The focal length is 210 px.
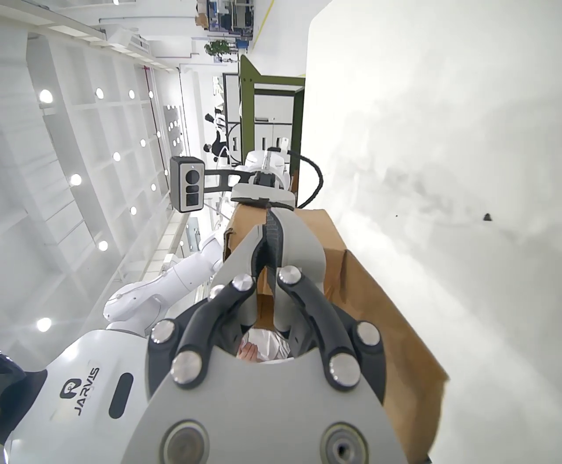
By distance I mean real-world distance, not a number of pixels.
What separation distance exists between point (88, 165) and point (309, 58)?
5.049 meters

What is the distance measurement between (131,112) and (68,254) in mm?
3661

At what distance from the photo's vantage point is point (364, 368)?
0.196 feet

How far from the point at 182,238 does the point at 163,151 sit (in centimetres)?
271.8

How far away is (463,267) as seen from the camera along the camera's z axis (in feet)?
0.676

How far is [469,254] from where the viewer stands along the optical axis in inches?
7.83

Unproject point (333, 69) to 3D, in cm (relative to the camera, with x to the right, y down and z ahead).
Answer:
(11.4, -31.9, 42.2)

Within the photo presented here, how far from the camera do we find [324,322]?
0.224ft

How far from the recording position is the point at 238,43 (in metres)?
4.193

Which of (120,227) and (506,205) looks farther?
(120,227)

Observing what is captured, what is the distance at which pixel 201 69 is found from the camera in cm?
517.2

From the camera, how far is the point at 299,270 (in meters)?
0.091

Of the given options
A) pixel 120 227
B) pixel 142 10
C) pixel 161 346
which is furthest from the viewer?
pixel 120 227

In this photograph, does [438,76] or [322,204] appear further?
[322,204]

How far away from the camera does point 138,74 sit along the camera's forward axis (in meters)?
5.202

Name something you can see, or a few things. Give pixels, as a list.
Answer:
- cardboard (364, 298)

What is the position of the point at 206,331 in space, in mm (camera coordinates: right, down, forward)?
(-23, 34, 65)

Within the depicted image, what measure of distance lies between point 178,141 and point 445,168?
7068mm
